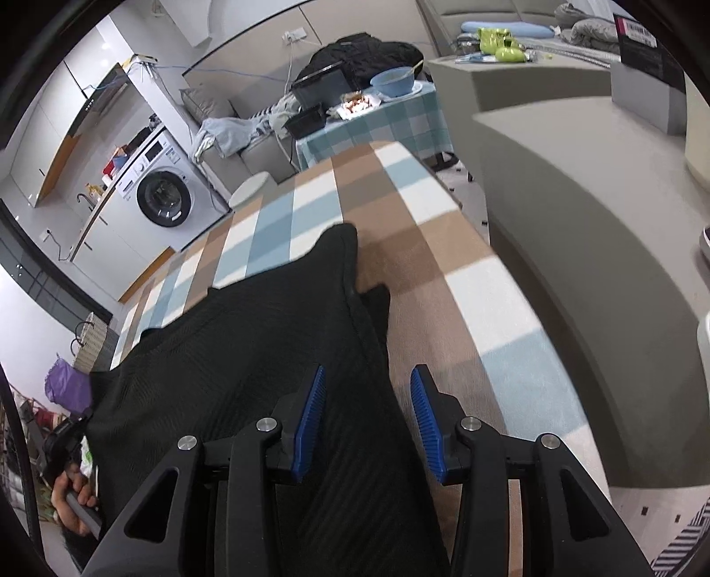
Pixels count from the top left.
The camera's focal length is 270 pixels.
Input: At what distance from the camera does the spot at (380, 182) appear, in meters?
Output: Approx. 0.292 m.
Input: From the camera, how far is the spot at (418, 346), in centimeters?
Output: Approx. 16.7 cm.
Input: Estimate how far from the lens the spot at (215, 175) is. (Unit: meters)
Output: Approx. 1.368 m.
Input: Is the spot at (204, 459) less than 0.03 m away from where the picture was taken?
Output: No.
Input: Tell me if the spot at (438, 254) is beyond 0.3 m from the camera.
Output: No.
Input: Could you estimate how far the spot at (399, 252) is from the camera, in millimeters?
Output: Approx. 218 mm.
